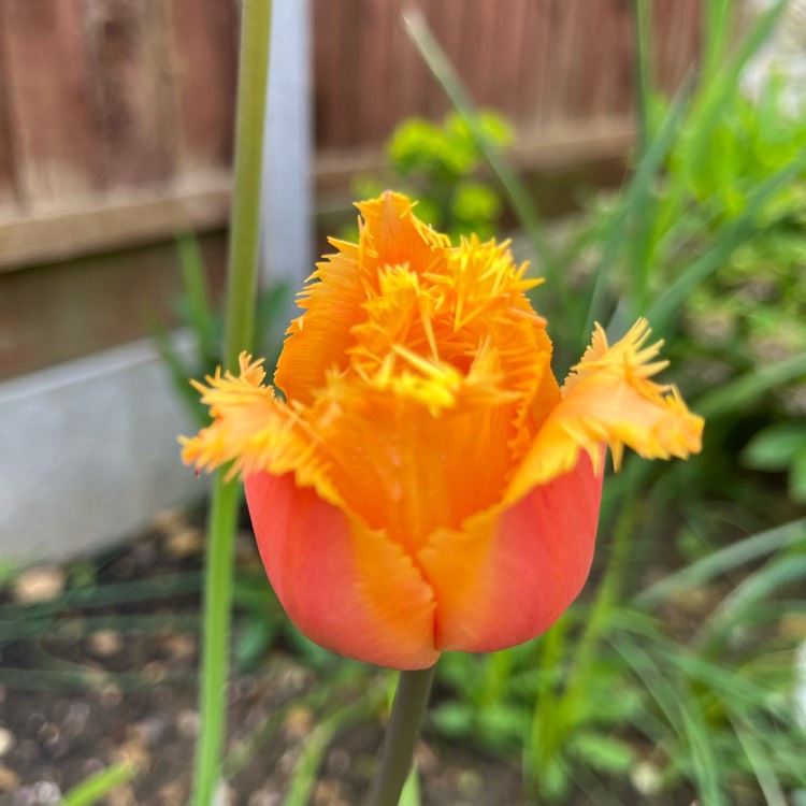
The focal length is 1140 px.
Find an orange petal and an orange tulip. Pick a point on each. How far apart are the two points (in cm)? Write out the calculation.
Orange petal: pixel (514, 565), depth ≈ 14.7 cm
Orange tulip: pixel (432, 446), depth ≈ 15.1 cm
Difference in the image plane ≈ 1.8 cm
Depth difference = 15.1 - 14.7 = 0.4 cm
Total distance = sqrt(difference in the image plane^2 + depth difference^2) = sqrt(1.8^2 + 0.4^2) = 1.8 cm
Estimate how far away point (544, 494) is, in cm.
14.6
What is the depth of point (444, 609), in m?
0.151
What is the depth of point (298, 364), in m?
0.162
